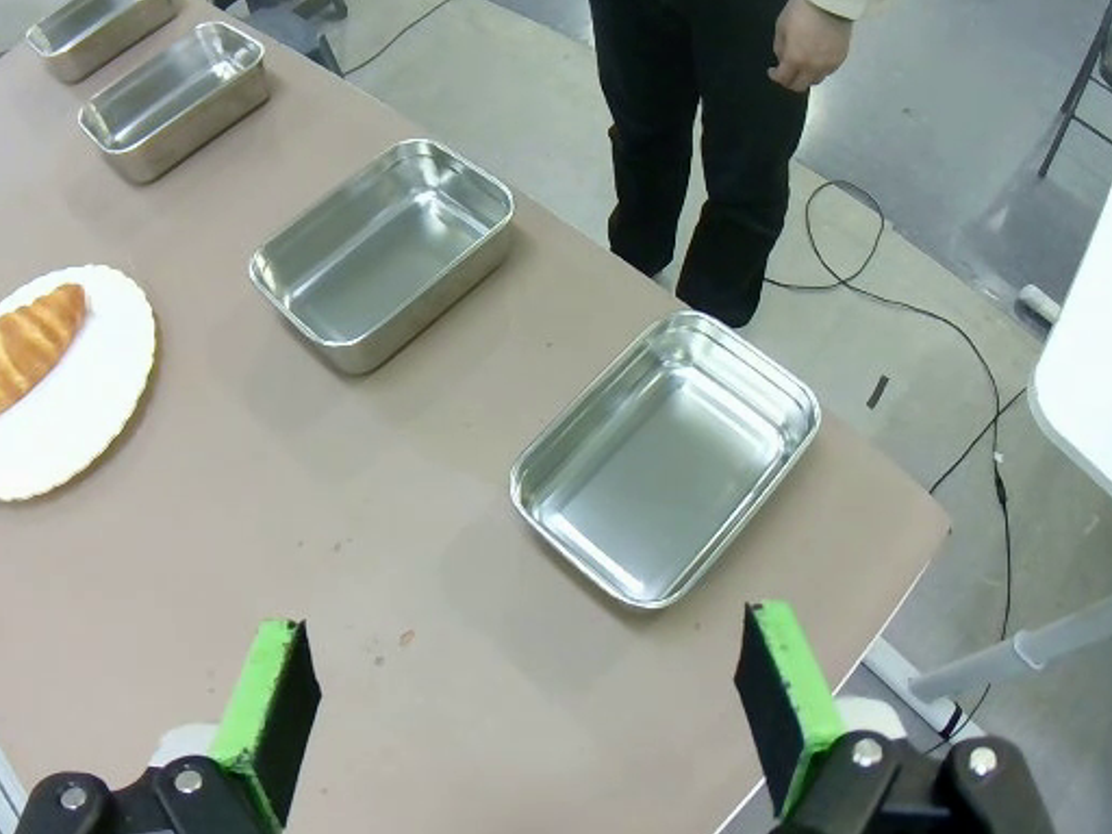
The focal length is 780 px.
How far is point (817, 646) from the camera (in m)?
0.456
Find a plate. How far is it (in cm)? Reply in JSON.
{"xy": [38, 444], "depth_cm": 56.7}
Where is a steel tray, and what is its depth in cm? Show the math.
Pixel: (680, 441)
Edge pixels: (594, 383), (742, 527)
Span in pixels = sqrt((742 - 594)^2 + (527 - 383)^2) = 206 px
Real span ≈ 13.1 cm
Distance from the camera = focal length * real span / span in pixels = 780 * 13.1 / 206 = 49.6 cm
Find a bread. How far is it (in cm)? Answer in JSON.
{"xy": [29, 339], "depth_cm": 58.1}
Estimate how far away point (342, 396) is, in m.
0.569
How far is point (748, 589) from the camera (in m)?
0.479
